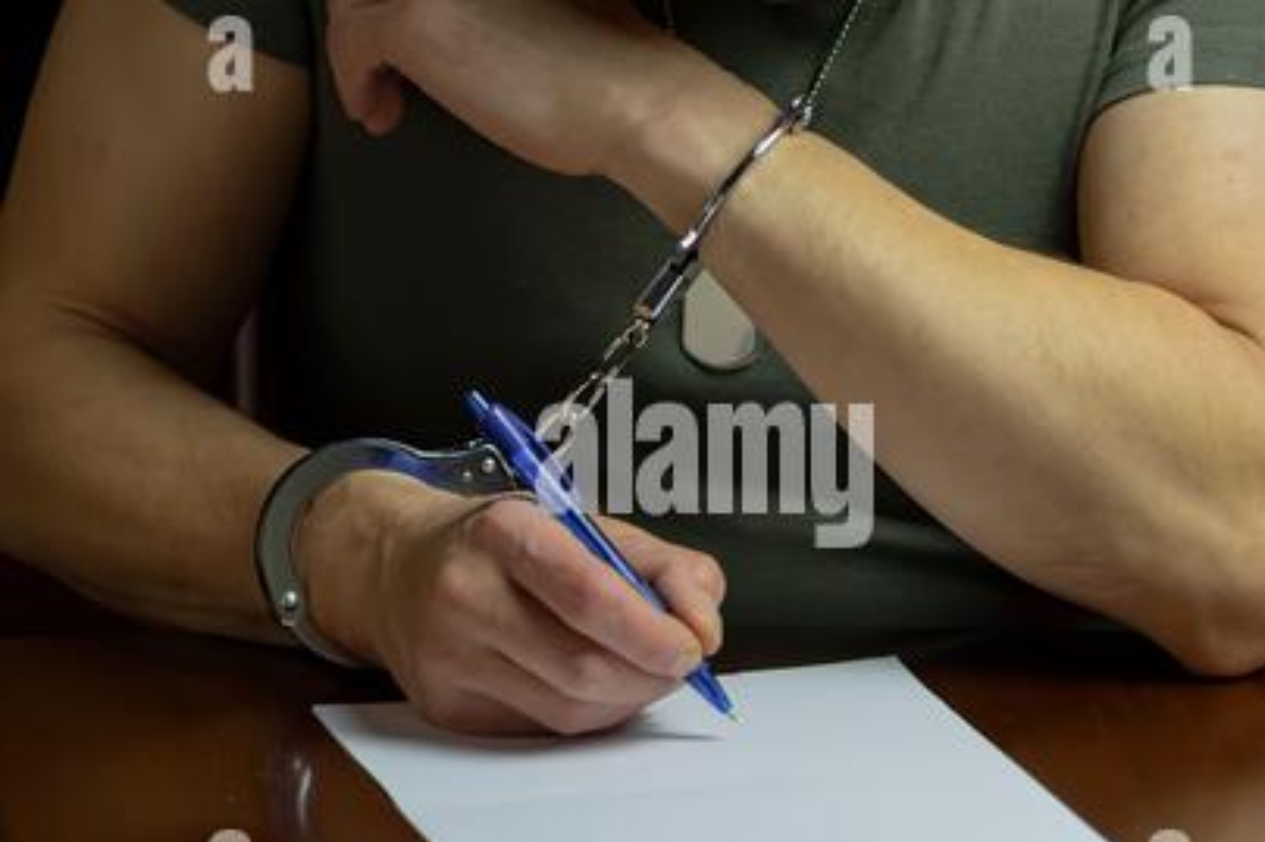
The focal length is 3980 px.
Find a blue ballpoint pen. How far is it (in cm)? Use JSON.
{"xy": [574, 514], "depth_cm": 119.7}
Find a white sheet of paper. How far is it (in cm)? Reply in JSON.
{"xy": [724, 796], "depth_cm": 113.9}
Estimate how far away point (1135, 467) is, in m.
1.271
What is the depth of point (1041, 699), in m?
1.241
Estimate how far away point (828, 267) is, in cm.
126.1
